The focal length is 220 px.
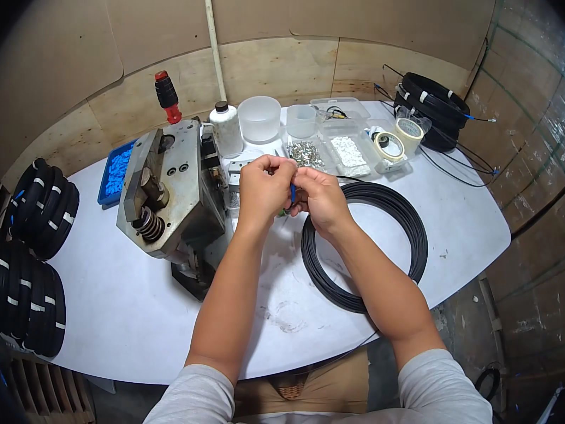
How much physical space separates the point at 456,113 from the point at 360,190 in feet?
1.50

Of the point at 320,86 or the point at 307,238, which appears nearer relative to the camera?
the point at 307,238

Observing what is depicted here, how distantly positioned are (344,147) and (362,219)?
0.23m

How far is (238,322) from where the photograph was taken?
285 millimetres

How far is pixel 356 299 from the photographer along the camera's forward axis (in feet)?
1.20

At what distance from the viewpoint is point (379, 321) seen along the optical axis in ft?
0.99

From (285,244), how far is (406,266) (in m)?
0.28

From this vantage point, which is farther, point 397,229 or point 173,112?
point 397,229

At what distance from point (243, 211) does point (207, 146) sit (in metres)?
0.17

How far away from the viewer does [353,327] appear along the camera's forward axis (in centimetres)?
36.0

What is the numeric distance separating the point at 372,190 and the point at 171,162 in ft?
1.39

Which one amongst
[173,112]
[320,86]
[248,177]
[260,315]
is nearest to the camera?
[248,177]

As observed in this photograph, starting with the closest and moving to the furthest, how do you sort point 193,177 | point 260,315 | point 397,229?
point 193,177
point 260,315
point 397,229

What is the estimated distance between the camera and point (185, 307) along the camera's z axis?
0.39 metres

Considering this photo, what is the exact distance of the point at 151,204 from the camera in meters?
0.23

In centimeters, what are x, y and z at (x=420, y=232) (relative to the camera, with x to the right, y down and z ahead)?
(31.1, 4.5, 41.8)

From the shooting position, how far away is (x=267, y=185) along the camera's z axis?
29.0cm

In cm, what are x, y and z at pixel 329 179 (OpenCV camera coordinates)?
(7.2, -5.0, 32.9)

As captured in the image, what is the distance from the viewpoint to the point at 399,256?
17.33 inches

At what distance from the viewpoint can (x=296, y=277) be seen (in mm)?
423

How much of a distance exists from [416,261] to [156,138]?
549 mm

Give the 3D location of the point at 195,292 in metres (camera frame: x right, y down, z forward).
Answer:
(-0.178, 0.163, 0.396)
